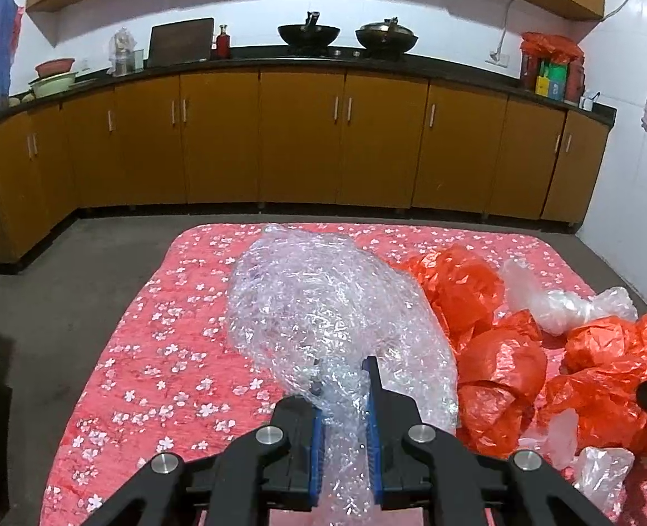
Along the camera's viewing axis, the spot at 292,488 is 6cm out.
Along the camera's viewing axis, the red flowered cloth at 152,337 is 27cm out.
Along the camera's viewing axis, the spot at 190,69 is 131cm out.
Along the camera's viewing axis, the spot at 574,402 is 17cm out.
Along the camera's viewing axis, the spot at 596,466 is 12cm out.
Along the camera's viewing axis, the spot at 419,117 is 144cm out.
